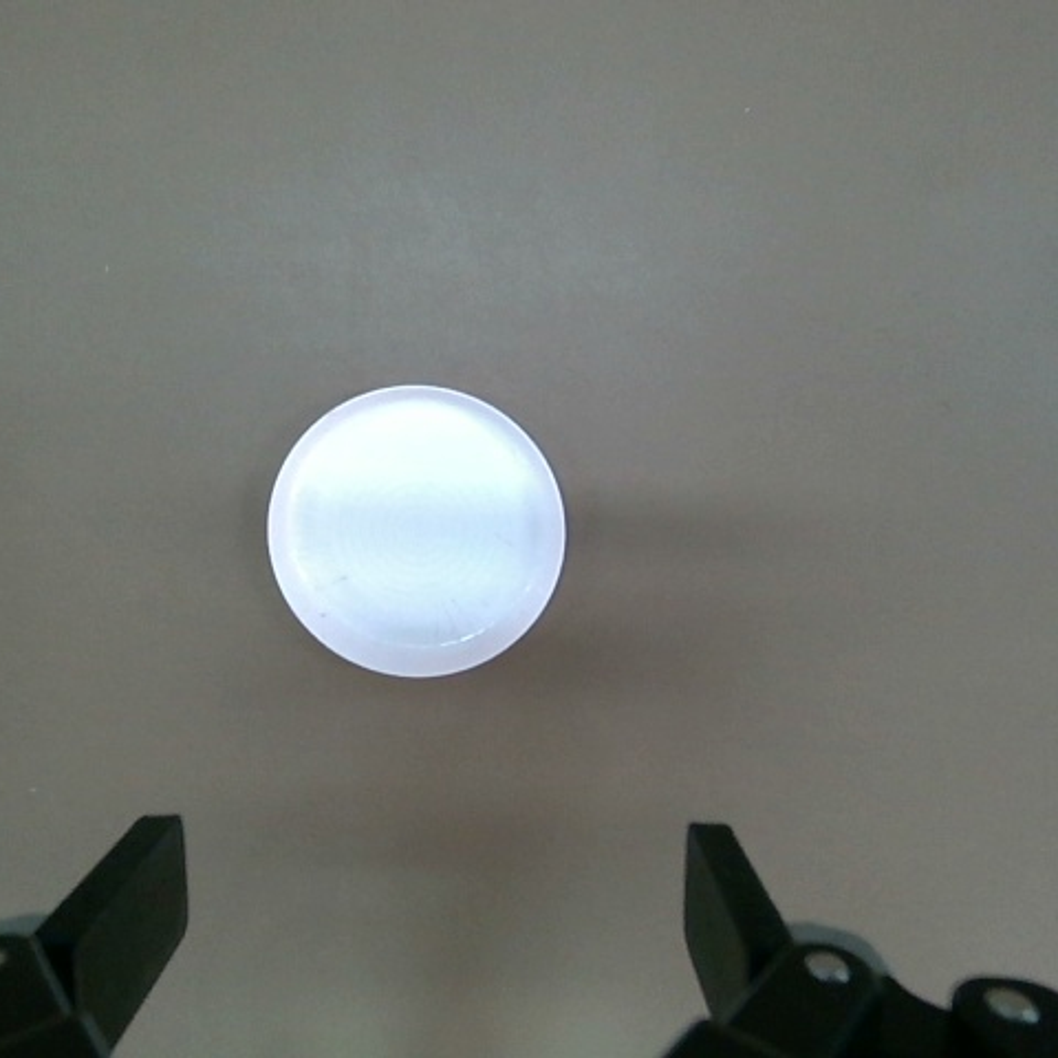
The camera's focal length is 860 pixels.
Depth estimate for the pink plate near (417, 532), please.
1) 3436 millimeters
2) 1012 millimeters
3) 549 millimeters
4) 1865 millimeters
3
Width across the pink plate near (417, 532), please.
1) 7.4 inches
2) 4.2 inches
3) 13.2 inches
1
